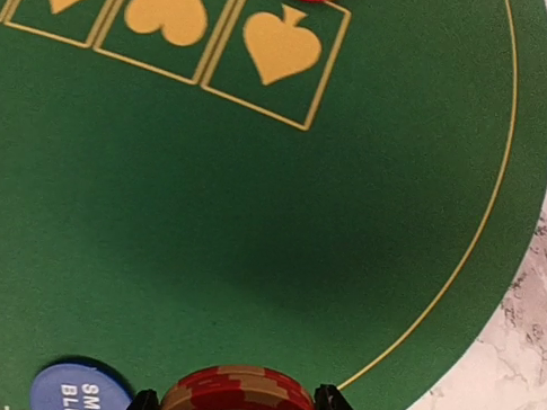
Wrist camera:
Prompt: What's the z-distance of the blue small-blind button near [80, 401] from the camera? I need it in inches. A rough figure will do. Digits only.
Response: 5

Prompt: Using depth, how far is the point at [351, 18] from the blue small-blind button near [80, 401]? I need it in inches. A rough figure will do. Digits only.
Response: 8

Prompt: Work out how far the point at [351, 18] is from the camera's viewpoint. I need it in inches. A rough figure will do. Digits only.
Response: 6

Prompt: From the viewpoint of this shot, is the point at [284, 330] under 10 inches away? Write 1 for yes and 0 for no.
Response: 1

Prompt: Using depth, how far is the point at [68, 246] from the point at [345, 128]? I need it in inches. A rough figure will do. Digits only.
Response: 5

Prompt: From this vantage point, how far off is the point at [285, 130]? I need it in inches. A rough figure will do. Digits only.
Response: 6

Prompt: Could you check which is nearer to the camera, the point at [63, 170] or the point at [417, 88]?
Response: point at [63, 170]

